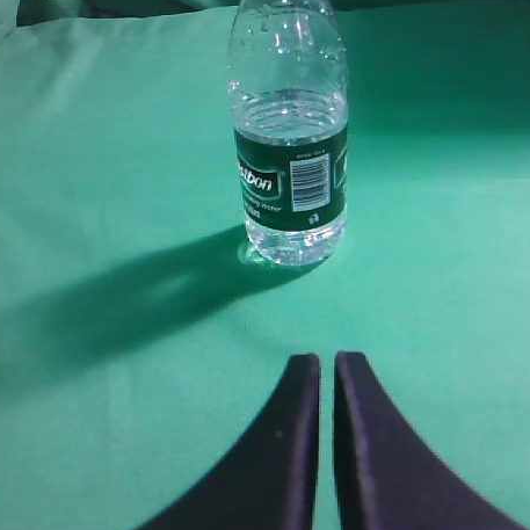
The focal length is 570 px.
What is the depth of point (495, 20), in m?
0.63
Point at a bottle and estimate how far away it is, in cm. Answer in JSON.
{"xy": [287, 48], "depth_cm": 25.6}
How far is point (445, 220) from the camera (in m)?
0.36
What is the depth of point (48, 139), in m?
0.46
